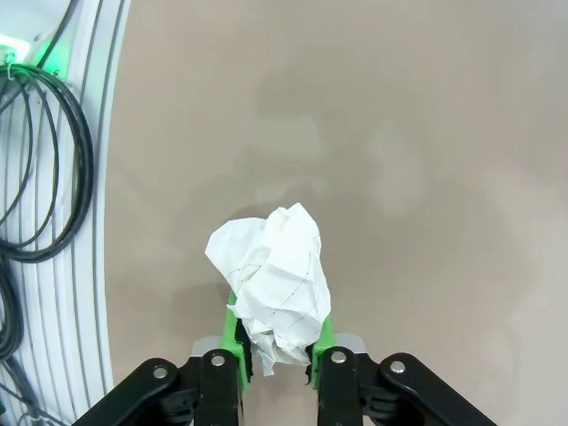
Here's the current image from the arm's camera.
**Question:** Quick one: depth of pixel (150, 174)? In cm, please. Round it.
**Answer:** 16cm.

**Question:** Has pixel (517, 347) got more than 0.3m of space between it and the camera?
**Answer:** No.

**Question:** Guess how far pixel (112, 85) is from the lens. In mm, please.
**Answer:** 310mm.

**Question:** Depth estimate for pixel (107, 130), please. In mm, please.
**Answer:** 316mm.

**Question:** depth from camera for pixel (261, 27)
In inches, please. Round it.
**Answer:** 6in.

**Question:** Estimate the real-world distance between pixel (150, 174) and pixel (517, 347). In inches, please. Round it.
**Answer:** 8in.

